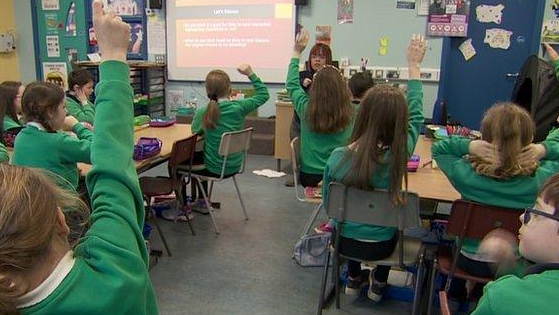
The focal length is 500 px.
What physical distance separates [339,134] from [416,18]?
10.9ft

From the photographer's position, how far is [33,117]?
2.53m

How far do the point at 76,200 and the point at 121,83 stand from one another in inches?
12.3

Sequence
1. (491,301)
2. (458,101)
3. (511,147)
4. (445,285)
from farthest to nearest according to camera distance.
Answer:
(458,101) > (445,285) > (511,147) > (491,301)

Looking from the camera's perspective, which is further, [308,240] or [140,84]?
[140,84]

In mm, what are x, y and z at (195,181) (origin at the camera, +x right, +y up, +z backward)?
(-709, -203, -4120)

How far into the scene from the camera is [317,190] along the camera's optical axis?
3485 millimetres

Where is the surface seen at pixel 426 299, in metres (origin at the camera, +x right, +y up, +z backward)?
(0.81, -0.79, -2.82)

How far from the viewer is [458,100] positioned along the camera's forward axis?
6.25m

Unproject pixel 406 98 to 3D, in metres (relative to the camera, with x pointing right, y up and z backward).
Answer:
(0.62, 0.29, -2.57)

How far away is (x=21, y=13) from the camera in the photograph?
746cm

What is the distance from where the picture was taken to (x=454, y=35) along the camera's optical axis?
601 centimetres

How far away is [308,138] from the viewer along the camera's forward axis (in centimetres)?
346

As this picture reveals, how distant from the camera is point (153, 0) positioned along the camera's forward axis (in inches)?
265

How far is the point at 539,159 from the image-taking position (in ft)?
8.18

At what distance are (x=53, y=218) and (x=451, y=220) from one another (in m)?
1.74

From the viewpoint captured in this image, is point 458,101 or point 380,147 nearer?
point 380,147

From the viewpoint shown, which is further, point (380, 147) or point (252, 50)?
point (252, 50)

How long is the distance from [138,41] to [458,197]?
5.71 m

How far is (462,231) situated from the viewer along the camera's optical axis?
7.11 feet

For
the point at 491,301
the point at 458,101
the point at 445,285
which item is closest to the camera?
the point at 491,301

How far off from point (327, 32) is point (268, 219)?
10.1 ft

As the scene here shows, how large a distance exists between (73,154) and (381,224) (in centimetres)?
160
